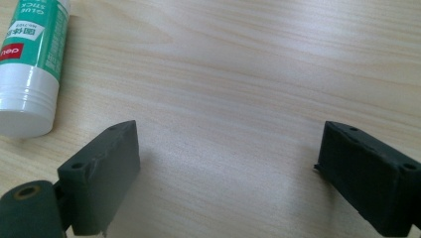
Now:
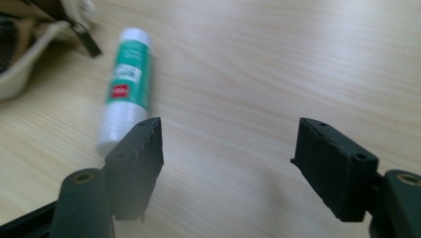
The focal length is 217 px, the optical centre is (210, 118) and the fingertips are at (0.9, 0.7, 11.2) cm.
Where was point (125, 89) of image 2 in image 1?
[18, 49]
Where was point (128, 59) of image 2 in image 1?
[26, 15]
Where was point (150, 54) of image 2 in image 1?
[65, 11]
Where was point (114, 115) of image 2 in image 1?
[5, 79]
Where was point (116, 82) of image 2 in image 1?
[7, 41]
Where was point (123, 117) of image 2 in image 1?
[18, 82]
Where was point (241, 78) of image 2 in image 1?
[180, 33]
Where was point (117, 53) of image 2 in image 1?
[14, 8]
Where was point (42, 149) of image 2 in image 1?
out of view
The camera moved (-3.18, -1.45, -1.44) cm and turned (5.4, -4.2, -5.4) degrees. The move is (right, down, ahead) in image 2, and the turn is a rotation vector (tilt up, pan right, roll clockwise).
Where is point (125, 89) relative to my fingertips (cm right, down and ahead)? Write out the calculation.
In image 1: (18, 49)
Lens distortion: small
Corrected for the turn = (18, 49) rotated by (-5.4, 4.2, 5.4) degrees = (55, 59)
Shift in x = 55 − 125 = -70 px
Pixels from centre = 55 − 210 = -155 px
Depth = (focal length × move right − pixels from centre × move ahead) / shift = (217 × (-3.18) − (-155) × (-1.44)) / (-70) = (-690.06 − 223.2) / (-70) = -913.26 / (-70) = 13.0 cm
Right of the camera = (x − centre x) × depth / focal length = (125 − 210) × 13.0 / 217 = -5.1 cm
Down from the camera = (y − centre y) × depth / focal length = (89 − 118) × 13.0 / 217 = -1.7 cm
Offset = (right, down, depth) − fingertips = (-5.1, -1.7, 13.0) − (0.9, 0.7, 11.2) = (-6.0, -2.4, 1.8) cm
Would closing now pinch that exact spot? no
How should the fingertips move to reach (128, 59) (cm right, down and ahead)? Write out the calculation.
In image 1: (26, 15)
Lens distortion: small
Corrected for the turn = (26, 15) rotated by (-5.4, 4.2, 5.4) degrees = (67, 29)
Shift in x = 67 − 128 = -61 px
Pixels from centre = 67 − 210 = -143 px
Depth = (focal length × move right − pixels from centre × move ahead) / shift = (217 × (-3.18) − (-143) × (-1.44)) / (-61) = (-690.06 − 205.92) / (-61) = -895.98 / (-61) = 14.7 cm
Right of the camera = (x − centre x) × depth / focal length = (128 − 210) × 14.7 / 217 = -5.6 cm
Down from the camera = (y − centre y) × depth / focal length = (59 − 118) × 14.7 / 217 = -4.0 cm
Offset = (right, down, depth) − fingertips = (-5.6, -4.0, 14.7) − (0.9, 0.7, 11.2) = (-6.5, -4.7, 3.5) cm
Would closing now pinch that exact spot? no
